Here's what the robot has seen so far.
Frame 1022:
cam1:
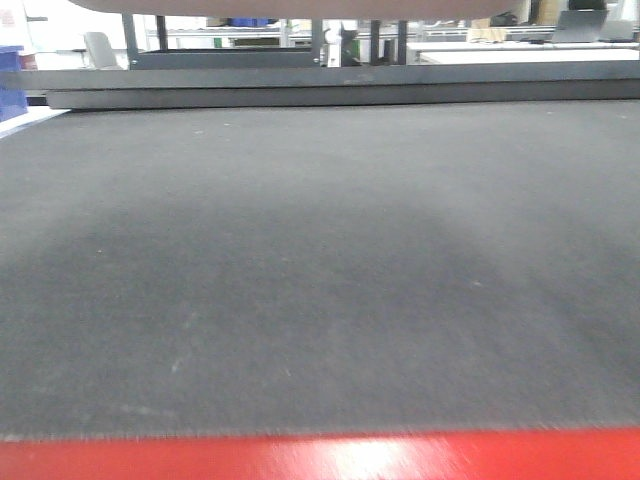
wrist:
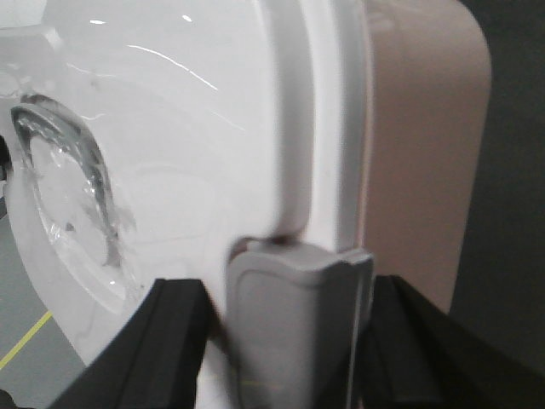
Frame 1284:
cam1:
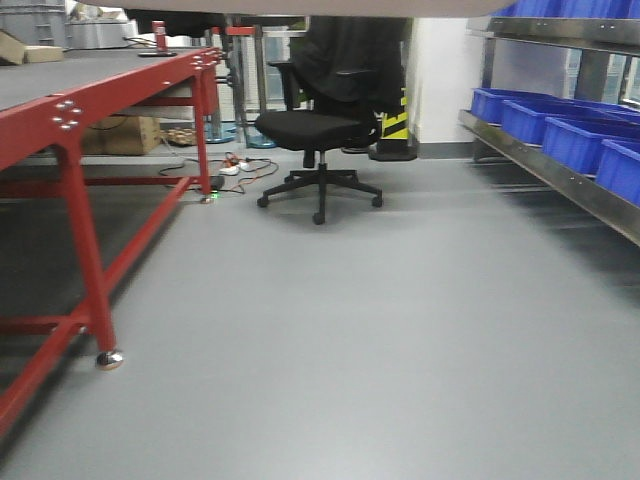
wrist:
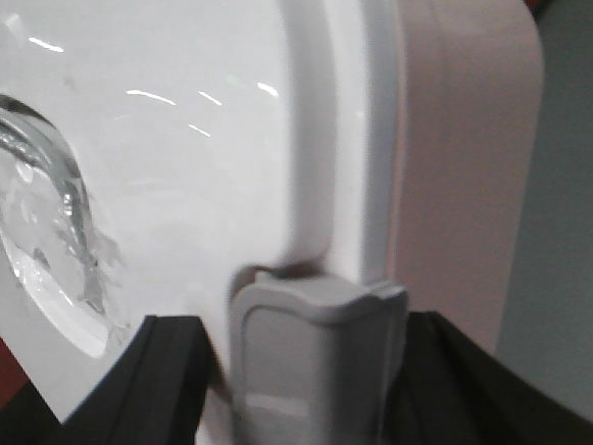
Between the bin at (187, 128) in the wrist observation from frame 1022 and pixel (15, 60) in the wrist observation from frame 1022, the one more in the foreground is the bin at (187, 128) in the wrist observation from frame 1022.
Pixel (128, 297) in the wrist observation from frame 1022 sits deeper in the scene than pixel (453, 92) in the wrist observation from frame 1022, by 9.8 centimetres.
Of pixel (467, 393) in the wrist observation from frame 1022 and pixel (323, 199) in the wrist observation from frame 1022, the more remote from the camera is pixel (323, 199) in the wrist observation from frame 1022.
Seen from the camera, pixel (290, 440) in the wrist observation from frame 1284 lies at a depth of 9.9 centimetres.
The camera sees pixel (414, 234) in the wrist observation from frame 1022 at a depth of 11.6 centimetres.
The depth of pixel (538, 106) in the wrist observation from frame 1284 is 11.2 centimetres.
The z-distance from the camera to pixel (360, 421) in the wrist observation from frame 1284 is 9.4 centimetres.
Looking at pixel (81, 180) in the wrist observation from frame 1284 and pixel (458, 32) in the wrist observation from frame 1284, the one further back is pixel (81, 180) in the wrist observation from frame 1284.
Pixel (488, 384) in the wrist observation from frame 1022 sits 6.8 centimetres from the camera.
